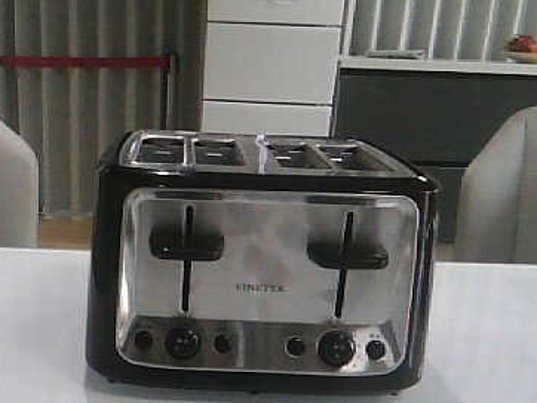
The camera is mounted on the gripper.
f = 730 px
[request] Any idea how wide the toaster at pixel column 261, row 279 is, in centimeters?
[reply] 25.2
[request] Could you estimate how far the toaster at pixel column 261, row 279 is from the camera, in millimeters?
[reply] 538
